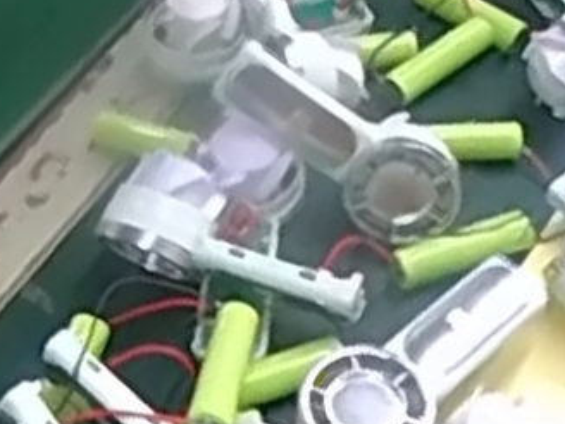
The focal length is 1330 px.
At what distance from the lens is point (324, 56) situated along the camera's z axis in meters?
0.501

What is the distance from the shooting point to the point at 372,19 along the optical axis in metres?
0.546

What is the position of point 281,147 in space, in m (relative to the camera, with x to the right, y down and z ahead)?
(0.000, -0.023, 0.466)

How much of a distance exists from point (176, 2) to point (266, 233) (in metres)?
0.102

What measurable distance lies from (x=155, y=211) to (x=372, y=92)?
0.367 ft

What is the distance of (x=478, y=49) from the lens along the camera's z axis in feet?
1.755

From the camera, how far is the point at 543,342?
0.458 m

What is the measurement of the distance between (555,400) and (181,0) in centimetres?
20.1

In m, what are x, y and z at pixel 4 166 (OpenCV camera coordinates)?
(-0.108, -0.018, 0.510)

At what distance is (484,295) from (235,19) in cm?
15.4

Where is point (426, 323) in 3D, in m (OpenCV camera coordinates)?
(0.045, 0.035, 0.423)

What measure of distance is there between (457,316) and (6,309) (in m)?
0.158

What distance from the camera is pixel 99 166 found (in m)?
0.504

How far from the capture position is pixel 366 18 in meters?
0.544

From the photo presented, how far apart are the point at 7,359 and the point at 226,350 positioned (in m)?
0.079

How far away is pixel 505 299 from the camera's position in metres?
0.433

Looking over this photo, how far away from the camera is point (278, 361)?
0.443 meters

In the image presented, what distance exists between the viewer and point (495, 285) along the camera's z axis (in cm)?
43.4
